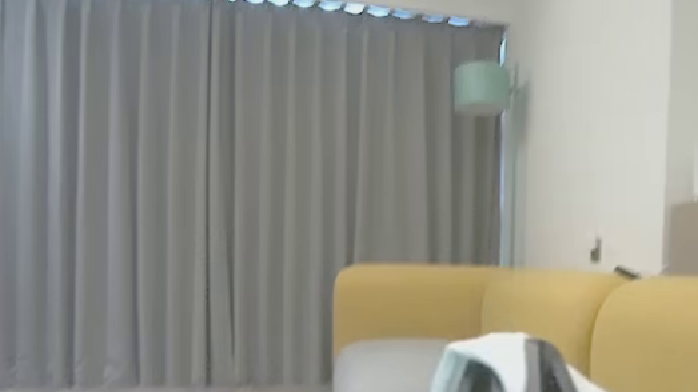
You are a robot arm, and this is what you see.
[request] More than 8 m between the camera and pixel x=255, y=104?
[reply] No.
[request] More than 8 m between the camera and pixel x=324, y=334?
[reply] No.
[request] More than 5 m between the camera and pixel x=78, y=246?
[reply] No.
